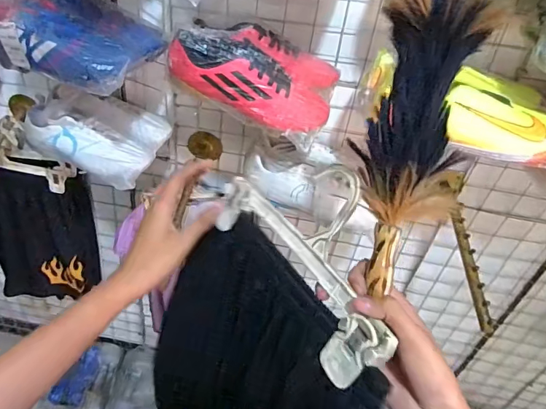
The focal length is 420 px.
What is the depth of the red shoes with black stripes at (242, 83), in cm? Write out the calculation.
Edges: (174, 35), (329, 113)
Physical size: about 26.5 cm
Size in pixels = sqrt((329 - 174)^2 + (113 - 35)^2) = 174 px
Depth = focal length * physical size / size in pixels = 420 * 26.5 / 174 = 64.0 cm
